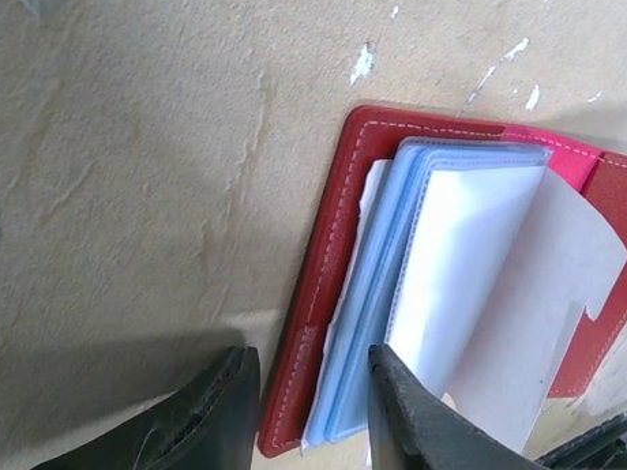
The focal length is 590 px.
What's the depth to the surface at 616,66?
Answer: roughly 192 millimeters
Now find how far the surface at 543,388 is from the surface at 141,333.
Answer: roughly 123 millimeters
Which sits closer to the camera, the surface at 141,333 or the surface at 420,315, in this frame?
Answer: the surface at 141,333
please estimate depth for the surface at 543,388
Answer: roughly 178 millimeters
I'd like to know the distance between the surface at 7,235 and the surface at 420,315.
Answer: roughly 113 millimeters
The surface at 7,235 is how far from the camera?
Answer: roughly 99 millimeters
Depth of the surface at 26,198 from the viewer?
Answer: roughly 98 millimeters
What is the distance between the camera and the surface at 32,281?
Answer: roughly 106 millimeters
